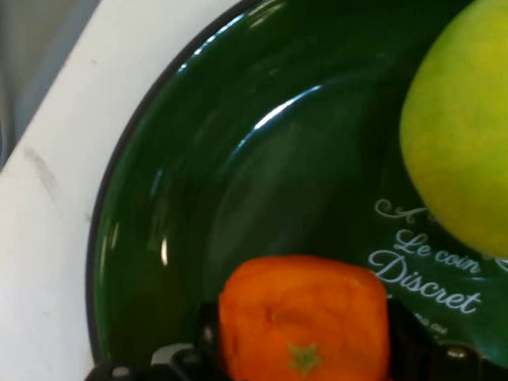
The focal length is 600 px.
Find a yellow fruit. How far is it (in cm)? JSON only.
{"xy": [453, 129], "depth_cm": 16.2}
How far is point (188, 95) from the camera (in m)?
0.223
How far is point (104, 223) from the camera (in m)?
0.223
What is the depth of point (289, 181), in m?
0.230
